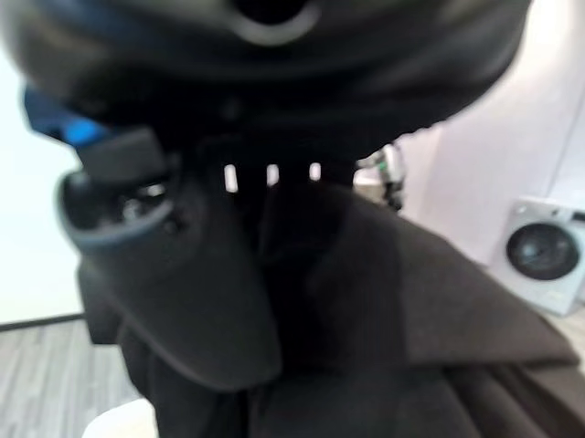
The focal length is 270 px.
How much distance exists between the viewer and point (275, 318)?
7.7cm

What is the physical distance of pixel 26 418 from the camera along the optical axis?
34.41 inches

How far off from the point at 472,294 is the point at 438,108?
0.053m

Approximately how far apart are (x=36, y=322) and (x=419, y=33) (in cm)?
172.3

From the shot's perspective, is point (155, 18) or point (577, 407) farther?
point (577, 407)

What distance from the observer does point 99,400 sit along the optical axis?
95.7 centimetres

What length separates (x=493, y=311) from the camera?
77mm

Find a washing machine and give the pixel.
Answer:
[539, 251]

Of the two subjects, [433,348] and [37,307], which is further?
[37,307]

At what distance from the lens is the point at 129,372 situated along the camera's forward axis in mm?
112

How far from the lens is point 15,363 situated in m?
1.065

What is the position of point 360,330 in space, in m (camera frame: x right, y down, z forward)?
(0.019, 0.028, 0.075)

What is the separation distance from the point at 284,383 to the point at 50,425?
1242 millimetres

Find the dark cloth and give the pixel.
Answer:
(439, 348)

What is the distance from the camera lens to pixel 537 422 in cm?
6.4

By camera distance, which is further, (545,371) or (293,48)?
(545,371)

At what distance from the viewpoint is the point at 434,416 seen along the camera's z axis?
0.209 feet

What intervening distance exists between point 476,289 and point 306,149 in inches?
2.52

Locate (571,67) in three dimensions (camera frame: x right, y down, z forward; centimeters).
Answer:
(141.2, -81.6, 135.6)
